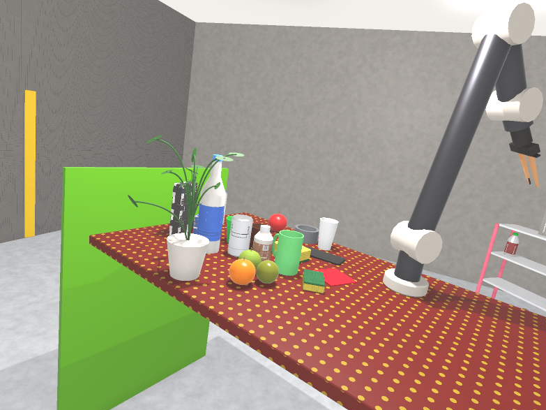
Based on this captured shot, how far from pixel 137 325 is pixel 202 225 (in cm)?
74.5

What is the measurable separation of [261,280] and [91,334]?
0.854 m

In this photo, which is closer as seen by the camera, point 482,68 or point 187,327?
point 482,68

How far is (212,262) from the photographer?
1005 millimetres

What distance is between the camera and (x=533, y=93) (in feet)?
3.210

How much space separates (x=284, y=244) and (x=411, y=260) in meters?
0.366

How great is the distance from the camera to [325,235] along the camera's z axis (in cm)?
125.3

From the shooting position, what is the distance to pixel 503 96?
3.293 feet

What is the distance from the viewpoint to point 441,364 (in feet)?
2.243

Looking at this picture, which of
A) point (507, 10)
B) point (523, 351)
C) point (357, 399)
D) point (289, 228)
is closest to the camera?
point (357, 399)

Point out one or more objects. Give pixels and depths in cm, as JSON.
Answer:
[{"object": "ball", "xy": [267, 272], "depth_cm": 89.1}, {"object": "sponge", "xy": [313, 281], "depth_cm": 92.2}, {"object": "box", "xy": [180, 209], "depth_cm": 113.9}]

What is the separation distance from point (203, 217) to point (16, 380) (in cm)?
132.8

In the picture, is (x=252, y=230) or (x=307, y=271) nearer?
(x=307, y=271)

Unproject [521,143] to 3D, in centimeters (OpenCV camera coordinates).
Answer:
(76.5, -18.8, 105.6)

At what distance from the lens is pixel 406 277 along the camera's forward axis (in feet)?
3.274

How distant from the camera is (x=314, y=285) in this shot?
35.95 inches

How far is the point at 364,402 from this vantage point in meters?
0.553

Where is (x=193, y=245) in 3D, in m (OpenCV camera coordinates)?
(-0.196, 0.100, 0.847)
